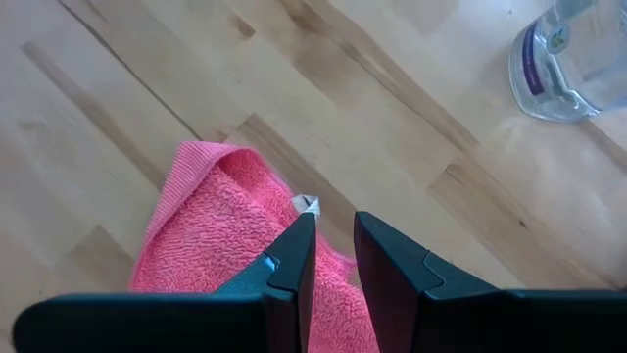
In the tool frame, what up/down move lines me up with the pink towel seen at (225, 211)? The up/down offset of the pink towel seen at (225, 211) from the tool axis, in the gripper's frame, is 34 millimetres down.
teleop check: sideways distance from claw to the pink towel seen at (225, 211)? For the pink towel seen at (225, 211): 63 millimetres to the left.
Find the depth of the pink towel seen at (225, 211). It's roughly 195 millimetres from the lens.
